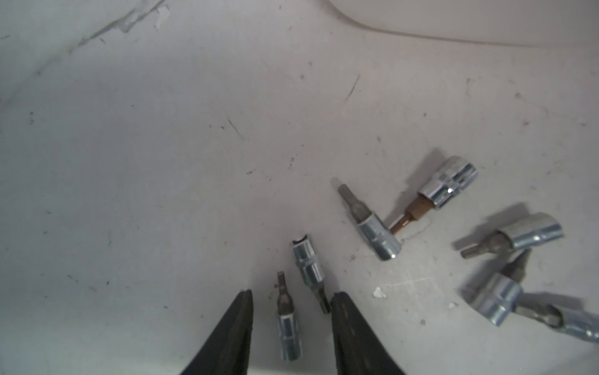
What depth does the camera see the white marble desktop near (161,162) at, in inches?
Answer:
About 4.0 in.
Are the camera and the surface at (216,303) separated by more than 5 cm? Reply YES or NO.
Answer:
YES
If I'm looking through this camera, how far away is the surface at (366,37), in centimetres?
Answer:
Estimated at 9.2 cm.
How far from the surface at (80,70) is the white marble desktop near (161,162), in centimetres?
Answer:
It comes to 5.9 cm.
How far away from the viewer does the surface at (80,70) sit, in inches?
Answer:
The camera is 4.1 in from the surface at (80,70).
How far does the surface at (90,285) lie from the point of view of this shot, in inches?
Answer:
It's about 4.2 in away.
